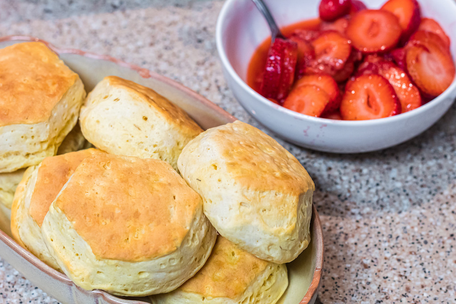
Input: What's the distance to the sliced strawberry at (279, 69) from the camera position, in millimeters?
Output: It's roughly 361 mm from the lens.
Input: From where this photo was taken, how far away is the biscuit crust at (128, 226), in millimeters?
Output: Close to 259 mm.
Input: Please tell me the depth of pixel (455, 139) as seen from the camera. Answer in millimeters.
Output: The camera is 397 mm from pixel (455, 139).
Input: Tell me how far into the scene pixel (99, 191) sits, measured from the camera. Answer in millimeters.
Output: 266 mm or so.
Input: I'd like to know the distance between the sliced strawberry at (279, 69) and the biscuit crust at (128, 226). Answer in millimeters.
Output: Best guess: 145 mm.
